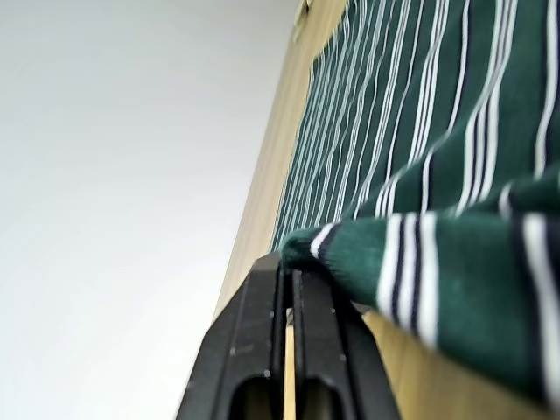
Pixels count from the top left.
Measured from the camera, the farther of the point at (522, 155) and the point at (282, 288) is the point at (522, 155).
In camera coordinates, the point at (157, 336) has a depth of 22.9 inches.
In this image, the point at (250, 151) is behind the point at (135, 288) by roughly 4.8 inches.
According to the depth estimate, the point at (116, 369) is 21.6 inches from the camera.
